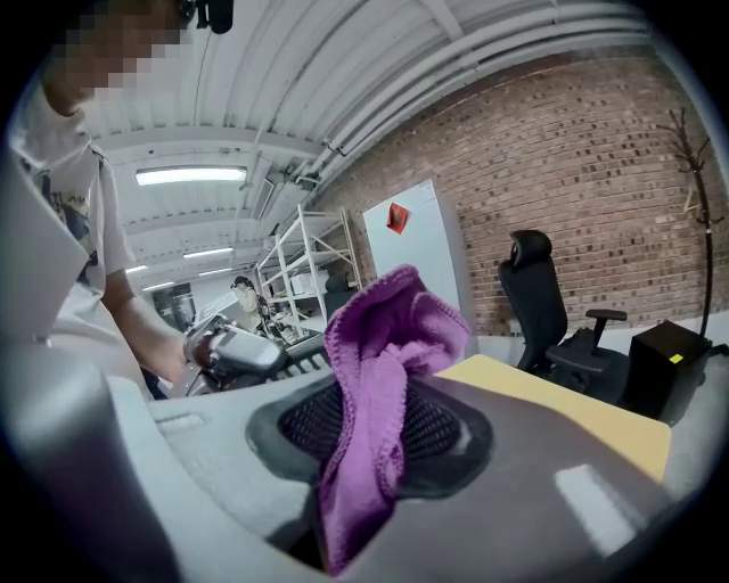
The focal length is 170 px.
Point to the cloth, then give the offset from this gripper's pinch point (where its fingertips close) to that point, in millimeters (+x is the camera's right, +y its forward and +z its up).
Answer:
(383,377), offset (16, -15, 0)

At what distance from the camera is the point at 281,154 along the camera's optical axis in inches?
67.65

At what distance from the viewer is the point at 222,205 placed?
7.475 ft

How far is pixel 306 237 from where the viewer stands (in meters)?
1.667

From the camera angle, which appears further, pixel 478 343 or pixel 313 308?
pixel 313 308

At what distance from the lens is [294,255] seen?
3323 millimetres

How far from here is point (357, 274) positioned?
81.20 inches

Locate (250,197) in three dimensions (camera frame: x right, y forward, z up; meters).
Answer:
(-1.984, 2.377, 1.487)

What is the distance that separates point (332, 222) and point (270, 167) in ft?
3.932

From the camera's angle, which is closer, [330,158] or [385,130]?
[385,130]

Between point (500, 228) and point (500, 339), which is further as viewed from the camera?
point (500, 339)

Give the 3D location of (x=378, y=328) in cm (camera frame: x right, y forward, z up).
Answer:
(0.7, 10.5, -2.7)

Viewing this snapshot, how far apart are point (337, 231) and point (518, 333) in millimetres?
2261

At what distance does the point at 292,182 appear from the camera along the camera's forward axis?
2.007 m

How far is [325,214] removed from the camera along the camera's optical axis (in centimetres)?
185.3

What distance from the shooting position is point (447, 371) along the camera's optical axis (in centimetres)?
49.3

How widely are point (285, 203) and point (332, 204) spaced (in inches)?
33.34

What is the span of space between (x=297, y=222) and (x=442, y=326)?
1941 millimetres
